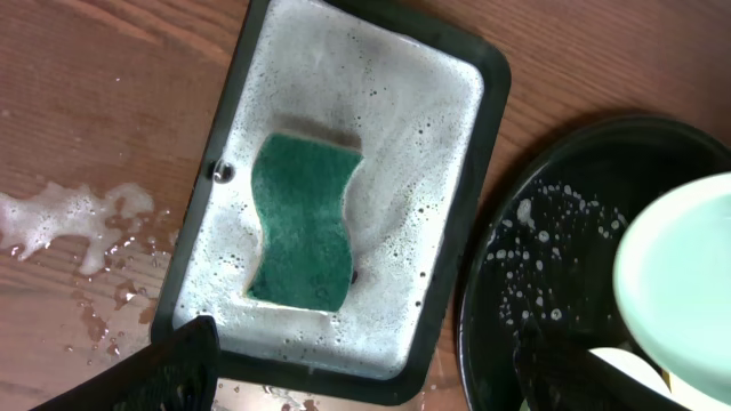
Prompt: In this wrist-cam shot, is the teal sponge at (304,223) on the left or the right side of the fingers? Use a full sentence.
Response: Aligning the TCP with the teal sponge at (304,223) requires a shift to the left.

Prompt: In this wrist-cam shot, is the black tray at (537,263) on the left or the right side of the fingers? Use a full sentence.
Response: Aligning the TCP with the black tray at (537,263) requires a shift to the right.

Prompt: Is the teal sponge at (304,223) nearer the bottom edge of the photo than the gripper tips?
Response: No.

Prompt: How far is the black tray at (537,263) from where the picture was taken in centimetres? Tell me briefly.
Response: The black tray at (537,263) sits 32.2 cm from the camera.

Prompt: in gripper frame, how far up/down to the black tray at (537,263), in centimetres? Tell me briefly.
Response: The gripper should go 11.4 cm down.

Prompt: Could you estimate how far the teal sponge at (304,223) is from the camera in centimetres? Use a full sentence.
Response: Measured from the camera, the teal sponge at (304,223) is 25.2 cm away.

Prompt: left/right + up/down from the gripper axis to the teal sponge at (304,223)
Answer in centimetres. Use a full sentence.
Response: The gripper should go 4.3 cm to the left and 4.9 cm down.

